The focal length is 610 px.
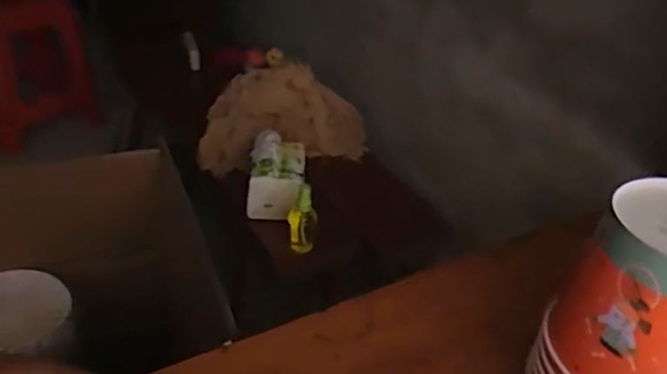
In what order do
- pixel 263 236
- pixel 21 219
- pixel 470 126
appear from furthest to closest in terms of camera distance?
pixel 470 126 → pixel 263 236 → pixel 21 219

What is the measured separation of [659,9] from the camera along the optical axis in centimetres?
101.9

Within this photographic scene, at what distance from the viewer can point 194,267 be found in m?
1.02

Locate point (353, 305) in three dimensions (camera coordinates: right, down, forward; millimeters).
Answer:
(20, 119, 615)

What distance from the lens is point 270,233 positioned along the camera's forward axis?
1.07 meters

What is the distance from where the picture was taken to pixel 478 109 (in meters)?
1.34

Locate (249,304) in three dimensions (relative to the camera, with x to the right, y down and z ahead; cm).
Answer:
(-15.6, 21.9, 113.7)

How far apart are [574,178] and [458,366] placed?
84.6 centimetres

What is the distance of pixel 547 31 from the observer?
46.00 inches

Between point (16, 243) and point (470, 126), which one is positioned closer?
point (16, 243)

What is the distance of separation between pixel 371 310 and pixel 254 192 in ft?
1.51

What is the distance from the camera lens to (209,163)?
46.64 inches

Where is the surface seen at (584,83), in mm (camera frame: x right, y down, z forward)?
(490, -201, 1195)

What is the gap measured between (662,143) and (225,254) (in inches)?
33.56

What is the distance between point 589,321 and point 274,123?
84.2 centimetres

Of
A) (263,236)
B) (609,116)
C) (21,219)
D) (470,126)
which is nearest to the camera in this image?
(21,219)

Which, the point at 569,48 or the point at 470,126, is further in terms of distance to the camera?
the point at 470,126

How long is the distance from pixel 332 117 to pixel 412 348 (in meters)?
0.71

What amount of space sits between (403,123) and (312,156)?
278 mm

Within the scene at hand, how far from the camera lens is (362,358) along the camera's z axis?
22.32 inches

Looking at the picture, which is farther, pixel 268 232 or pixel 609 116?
pixel 609 116

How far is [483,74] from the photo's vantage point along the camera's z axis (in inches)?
50.76

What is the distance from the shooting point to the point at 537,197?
4.437 feet
